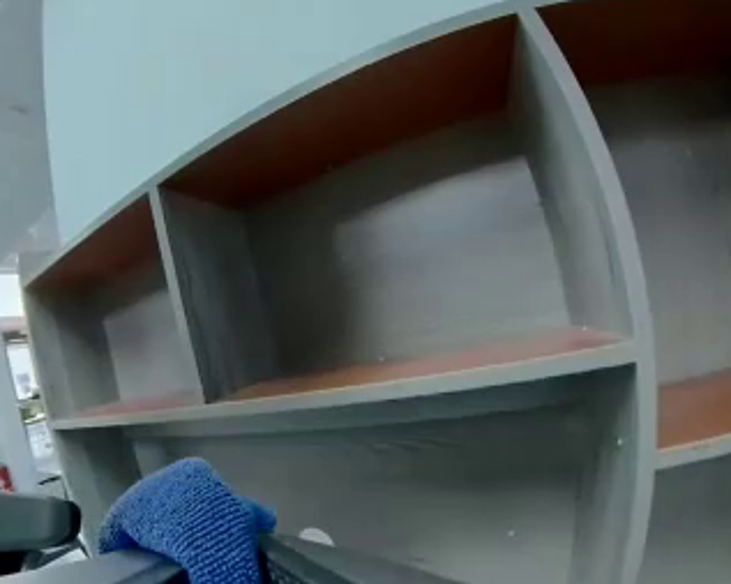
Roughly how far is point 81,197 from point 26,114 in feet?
7.137

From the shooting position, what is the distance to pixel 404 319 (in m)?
0.356

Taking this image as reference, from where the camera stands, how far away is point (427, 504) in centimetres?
34.3

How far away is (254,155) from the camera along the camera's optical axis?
292 millimetres

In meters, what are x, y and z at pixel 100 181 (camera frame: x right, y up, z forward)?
(-0.423, 0.210, 0.468)

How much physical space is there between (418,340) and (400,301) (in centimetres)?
4.2

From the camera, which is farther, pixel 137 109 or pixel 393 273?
pixel 137 109

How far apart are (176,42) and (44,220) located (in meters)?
3.108

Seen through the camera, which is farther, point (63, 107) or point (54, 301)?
point (63, 107)

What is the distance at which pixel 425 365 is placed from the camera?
10.46 inches

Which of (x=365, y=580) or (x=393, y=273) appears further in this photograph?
(x=393, y=273)

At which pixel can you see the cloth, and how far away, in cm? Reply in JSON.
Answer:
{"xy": [208, 566], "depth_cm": 6.6}

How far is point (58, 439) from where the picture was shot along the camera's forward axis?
0.326 metres

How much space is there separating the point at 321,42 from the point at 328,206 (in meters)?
0.205

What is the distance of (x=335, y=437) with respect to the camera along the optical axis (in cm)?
36.9

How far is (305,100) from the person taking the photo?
0.245m

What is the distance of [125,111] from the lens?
0.459 metres

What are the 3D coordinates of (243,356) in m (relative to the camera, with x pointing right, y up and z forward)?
(-0.118, -0.063, 0.325)
